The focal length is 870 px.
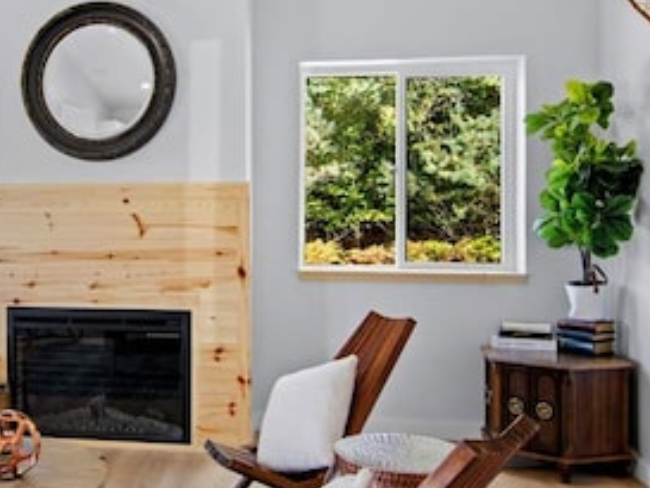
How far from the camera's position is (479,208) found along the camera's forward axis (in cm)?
485

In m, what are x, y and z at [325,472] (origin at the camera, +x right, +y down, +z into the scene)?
(-0.01, 0.76, 3.00)

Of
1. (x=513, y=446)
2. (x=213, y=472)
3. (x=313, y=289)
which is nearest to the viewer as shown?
(x=513, y=446)

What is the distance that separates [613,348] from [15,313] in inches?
112

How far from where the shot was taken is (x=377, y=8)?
15.5 feet

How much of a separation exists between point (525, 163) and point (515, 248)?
45 centimetres

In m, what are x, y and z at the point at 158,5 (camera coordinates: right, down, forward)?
(-0.82, -1.17, 4.19)

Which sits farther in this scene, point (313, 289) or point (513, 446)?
point (313, 289)

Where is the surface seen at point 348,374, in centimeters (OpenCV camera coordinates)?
(7, 45, 312)

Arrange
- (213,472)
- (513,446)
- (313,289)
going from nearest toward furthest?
(513,446) → (213,472) → (313,289)

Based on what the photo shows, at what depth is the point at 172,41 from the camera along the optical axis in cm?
418

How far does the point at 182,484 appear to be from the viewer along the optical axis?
371 cm

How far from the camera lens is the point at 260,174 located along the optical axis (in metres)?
4.71

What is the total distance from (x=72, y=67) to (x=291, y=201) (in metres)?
1.36

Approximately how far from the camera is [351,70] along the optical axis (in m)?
4.78

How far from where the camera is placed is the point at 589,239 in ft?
13.3

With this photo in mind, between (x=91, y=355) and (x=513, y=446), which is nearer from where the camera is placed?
(x=513, y=446)

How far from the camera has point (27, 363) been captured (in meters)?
4.24

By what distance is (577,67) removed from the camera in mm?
4740

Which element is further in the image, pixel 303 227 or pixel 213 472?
pixel 303 227

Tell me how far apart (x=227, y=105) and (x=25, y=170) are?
1077mm

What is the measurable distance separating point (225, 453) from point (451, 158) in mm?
2349

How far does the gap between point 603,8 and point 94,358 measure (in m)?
3.07
